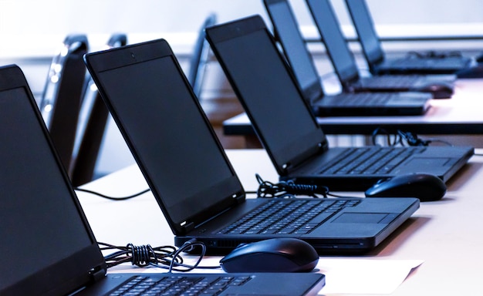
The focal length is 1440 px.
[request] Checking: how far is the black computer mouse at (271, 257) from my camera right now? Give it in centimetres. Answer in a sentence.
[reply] Along the camera's viewing axis, the black computer mouse at (271, 257) is 157.7 centimetres out.
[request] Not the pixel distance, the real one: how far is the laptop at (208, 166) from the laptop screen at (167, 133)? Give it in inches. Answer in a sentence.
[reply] The vector from the laptop at (208, 166) to the laptop screen at (167, 133) has a length of 3.7 inches.
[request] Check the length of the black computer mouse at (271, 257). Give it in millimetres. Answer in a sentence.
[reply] The longest measurement of the black computer mouse at (271, 257) is around 106 millimetres.
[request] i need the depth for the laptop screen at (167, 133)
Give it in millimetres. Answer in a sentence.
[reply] The distance between the lens and the laptop screen at (167, 133) is 1835 millimetres.
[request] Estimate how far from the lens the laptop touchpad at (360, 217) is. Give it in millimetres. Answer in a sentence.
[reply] Relative to the camera, the laptop touchpad at (360, 217) sits at a depth of 1778 millimetres.
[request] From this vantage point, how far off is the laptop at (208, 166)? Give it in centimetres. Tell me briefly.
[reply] The laptop at (208, 166) sits 189.9 centimetres from the camera.
